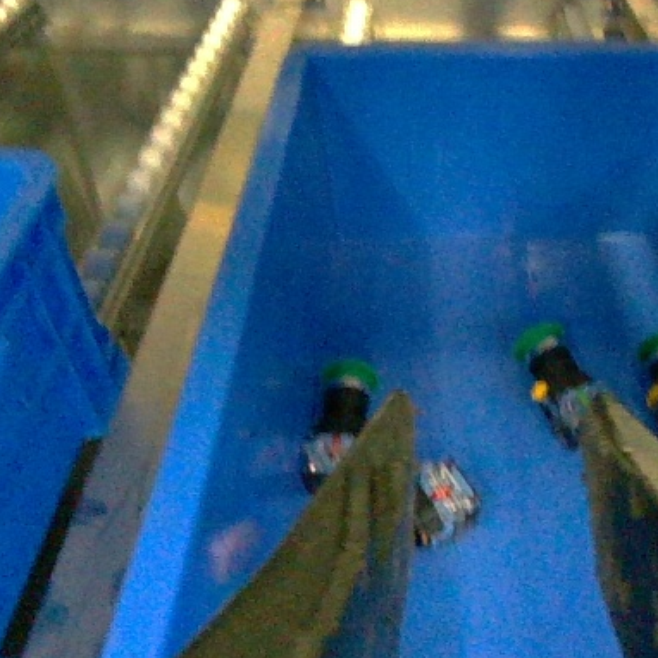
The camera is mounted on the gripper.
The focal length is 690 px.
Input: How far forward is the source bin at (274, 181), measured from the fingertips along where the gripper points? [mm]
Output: 260 millimeters
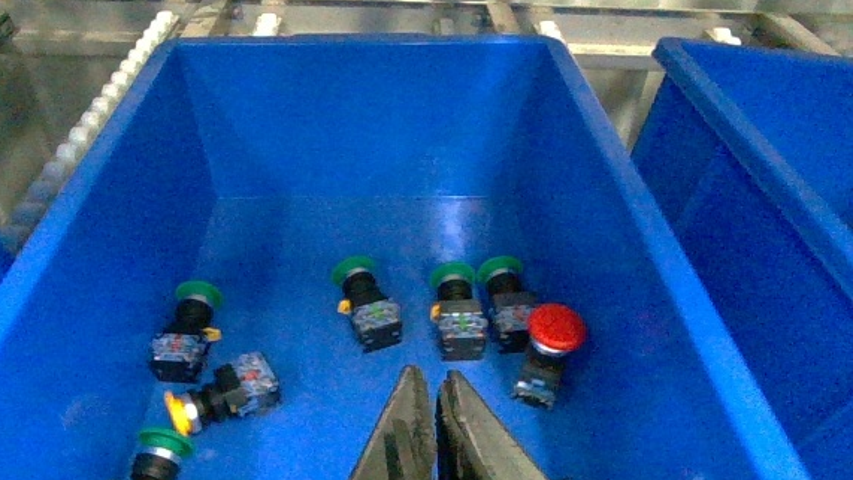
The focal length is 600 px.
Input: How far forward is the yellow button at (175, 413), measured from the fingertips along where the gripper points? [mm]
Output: 222 millimeters
